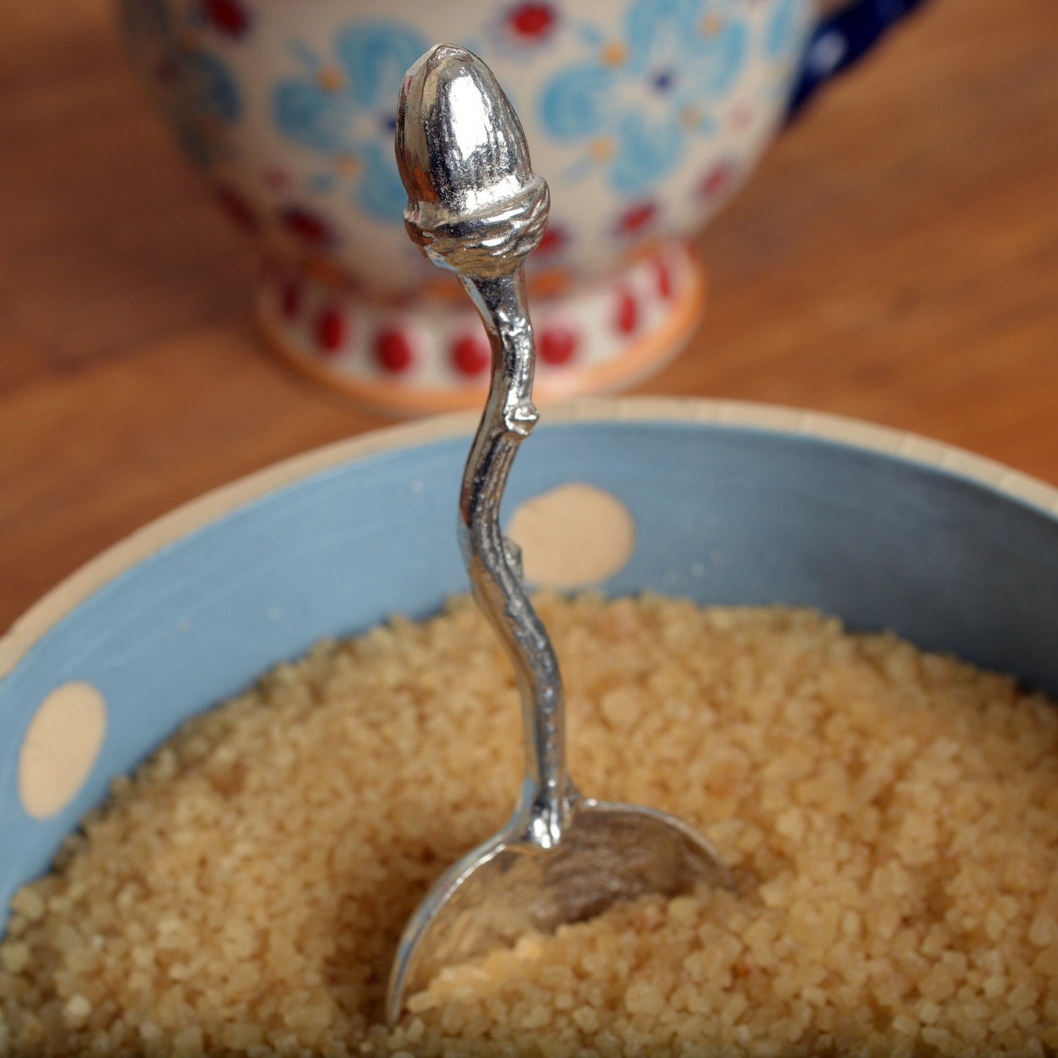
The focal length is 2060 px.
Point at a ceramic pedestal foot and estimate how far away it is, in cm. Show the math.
Position in the image: (457, 340)
Opposite edges: (273, 346), (698, 318)
Size in pixels = √((698 − 273)² + (346 − 318)²) = 426 px
Real size ≈ 5.2 cm
Distance = focal length × real size ÷ size in pixels = 2060 × 5.2 ÷ 426 = 25.1 cm
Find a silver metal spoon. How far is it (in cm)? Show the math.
Position in the image: (549, 815)
Opposite edges: (460, 52), (549, 926)
Size in pixels = √((549 − 460)² + (926 − 52)²) = 879 px
Real size ≈ 6.9 cm
Distance = focal length × real size ÷ size in pixels = 2060 × 6.9 ÷ 879 = 16.2 cm
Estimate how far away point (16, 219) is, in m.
0.300
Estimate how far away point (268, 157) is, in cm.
22.3
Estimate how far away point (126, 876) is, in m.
0.184
